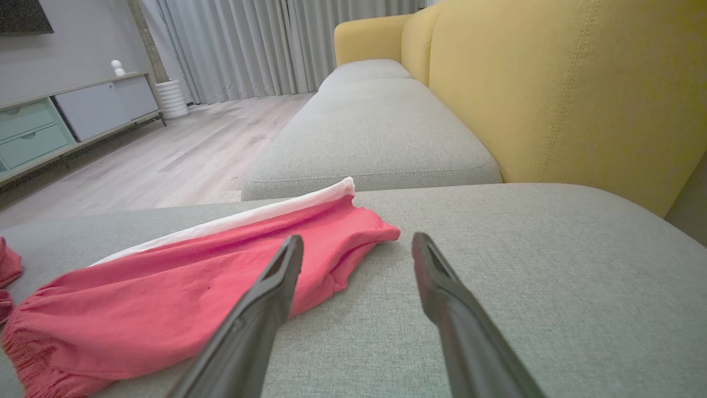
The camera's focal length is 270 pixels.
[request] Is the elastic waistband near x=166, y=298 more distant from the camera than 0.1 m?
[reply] Yes
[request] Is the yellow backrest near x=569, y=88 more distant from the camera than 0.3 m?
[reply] Yes
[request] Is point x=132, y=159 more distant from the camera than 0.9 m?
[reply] Yes
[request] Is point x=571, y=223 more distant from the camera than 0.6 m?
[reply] No
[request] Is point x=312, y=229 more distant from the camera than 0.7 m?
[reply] No
